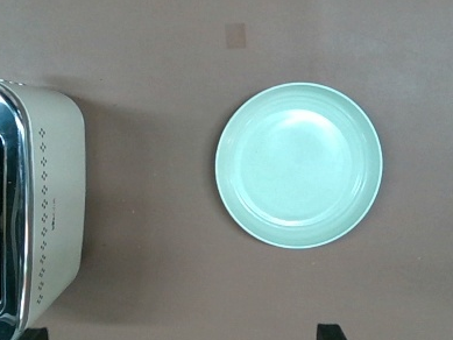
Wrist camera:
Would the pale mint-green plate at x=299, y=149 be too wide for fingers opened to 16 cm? Yes.
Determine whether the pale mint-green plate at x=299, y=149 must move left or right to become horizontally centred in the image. left
